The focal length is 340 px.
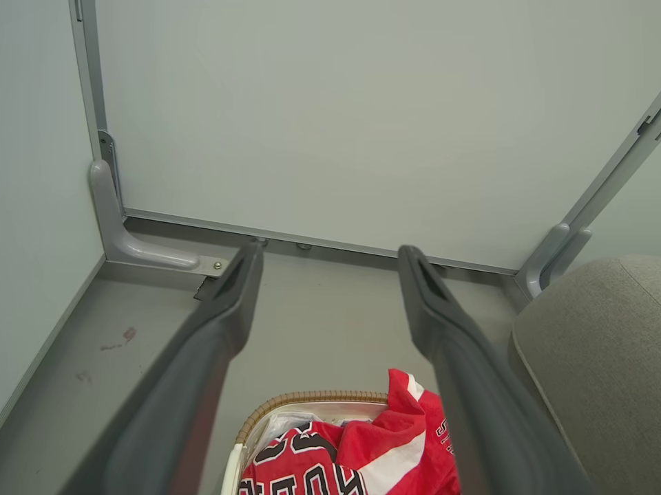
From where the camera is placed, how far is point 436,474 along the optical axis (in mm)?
383

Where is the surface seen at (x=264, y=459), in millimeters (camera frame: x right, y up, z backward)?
(-69, -222, -350)

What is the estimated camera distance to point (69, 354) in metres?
0.50

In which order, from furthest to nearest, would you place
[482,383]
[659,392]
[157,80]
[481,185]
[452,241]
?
[452,241] > [481,185] > [157,80] > [659,392] > [482,383]

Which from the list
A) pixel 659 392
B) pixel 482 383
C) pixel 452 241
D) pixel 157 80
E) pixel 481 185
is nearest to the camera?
pixel 482 383

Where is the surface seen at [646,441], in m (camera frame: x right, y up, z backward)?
(0.374, -0.230, -0.386)

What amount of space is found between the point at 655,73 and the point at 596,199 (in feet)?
0.88

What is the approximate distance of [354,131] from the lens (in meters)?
0.59

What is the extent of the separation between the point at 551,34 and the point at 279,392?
2.389 ft

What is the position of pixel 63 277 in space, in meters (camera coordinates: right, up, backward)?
(-0.367, -0.042, -0.441)

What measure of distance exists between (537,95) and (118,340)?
83.4 centimetres

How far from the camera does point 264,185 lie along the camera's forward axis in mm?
650

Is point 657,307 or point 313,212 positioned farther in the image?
point 313,212

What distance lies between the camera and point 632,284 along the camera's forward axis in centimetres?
46.7

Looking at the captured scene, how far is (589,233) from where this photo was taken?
0.79 metres

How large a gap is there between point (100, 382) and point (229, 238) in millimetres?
395

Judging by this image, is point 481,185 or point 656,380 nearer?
point 656,380

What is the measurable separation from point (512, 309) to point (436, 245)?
0.947 ft

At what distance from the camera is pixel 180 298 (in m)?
0.63

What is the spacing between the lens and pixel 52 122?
0.36 m

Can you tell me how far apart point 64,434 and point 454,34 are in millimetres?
804

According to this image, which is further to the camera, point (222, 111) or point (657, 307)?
point (222, 111)

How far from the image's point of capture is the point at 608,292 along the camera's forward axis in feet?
1.58
